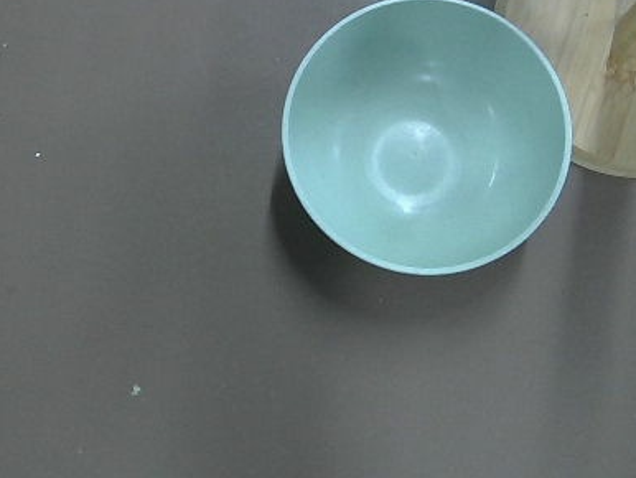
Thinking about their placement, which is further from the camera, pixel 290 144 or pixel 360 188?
pixel 360 188

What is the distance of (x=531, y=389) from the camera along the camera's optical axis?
396mm

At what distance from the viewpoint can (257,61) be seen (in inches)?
16.54

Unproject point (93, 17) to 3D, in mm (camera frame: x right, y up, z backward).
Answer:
(-128, 126, -426)

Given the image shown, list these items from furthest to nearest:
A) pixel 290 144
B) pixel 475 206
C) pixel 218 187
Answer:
pixel 218 187 > pixel 475 206 > pixel 290 144

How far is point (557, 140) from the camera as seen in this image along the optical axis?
0.357m

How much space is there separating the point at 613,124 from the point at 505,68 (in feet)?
0.240

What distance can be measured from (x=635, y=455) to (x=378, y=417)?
0.129 meters

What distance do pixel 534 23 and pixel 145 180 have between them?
0.748 ft

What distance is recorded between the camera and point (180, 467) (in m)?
0.397

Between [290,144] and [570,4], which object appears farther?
[570,4]

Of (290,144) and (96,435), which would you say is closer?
(290,144)

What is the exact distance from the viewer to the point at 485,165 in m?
0.393

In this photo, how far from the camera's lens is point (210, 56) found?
1.381 feet

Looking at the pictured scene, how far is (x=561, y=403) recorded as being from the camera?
1.294ft

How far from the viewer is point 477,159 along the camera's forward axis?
39.6cm

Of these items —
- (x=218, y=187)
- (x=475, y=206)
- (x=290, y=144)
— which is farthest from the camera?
(x=218, y=187)

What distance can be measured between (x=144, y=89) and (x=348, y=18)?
0.421 feet

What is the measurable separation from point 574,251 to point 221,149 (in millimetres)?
196

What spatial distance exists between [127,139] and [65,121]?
0.037 m

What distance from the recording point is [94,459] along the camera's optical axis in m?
0.398

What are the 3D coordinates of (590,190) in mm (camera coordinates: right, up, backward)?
(145, 26, -407)

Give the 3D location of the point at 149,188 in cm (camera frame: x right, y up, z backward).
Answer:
(-9.2, 2.7, -41.4)
